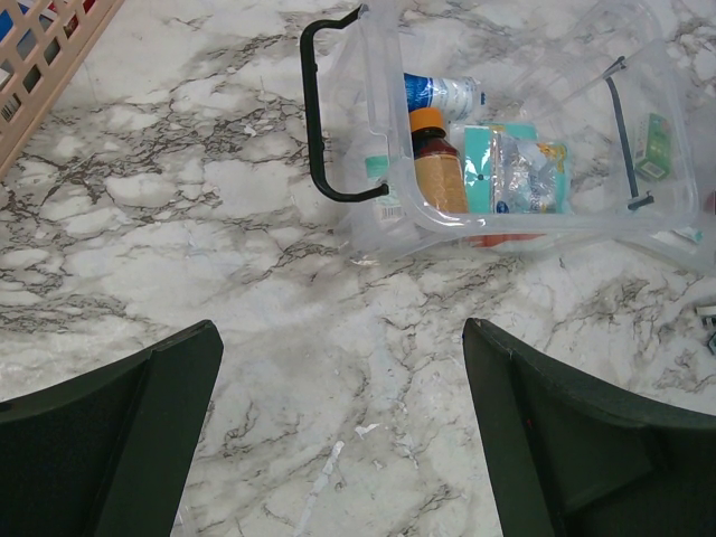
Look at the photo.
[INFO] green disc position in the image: Not in view
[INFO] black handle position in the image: x=319, y=157
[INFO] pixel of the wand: No wand visible
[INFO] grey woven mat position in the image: Not in view
